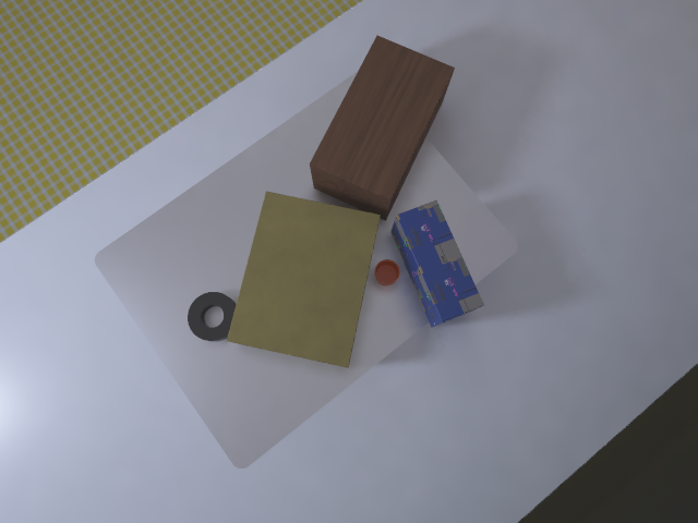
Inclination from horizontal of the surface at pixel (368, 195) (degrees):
89
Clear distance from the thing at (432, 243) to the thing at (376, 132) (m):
0.018
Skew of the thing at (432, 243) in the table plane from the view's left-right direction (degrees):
69
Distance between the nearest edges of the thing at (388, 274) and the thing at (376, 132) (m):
0.064
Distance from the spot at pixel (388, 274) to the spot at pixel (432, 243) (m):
0.097
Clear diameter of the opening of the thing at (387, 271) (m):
0.032
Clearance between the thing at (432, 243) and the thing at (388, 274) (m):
0.013
